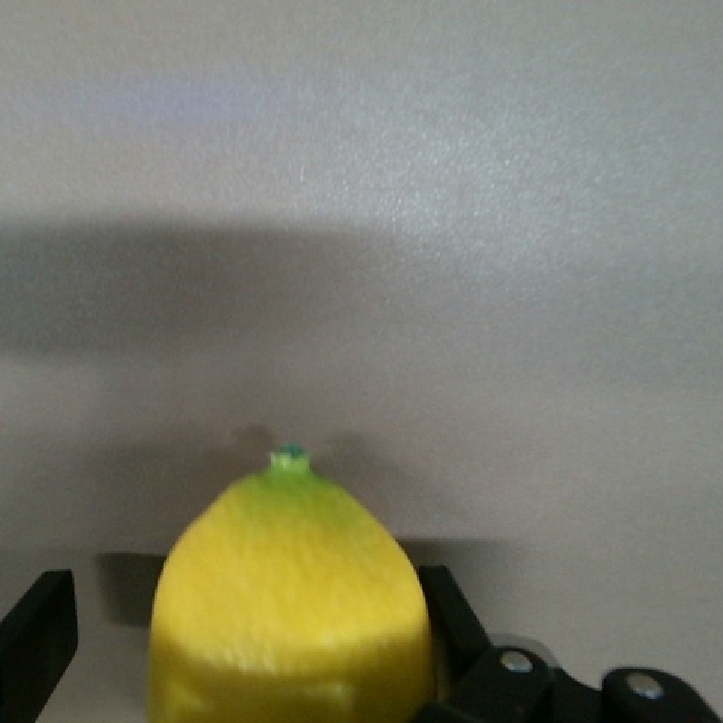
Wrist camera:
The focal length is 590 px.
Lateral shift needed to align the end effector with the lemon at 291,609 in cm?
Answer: right 1.1 cm
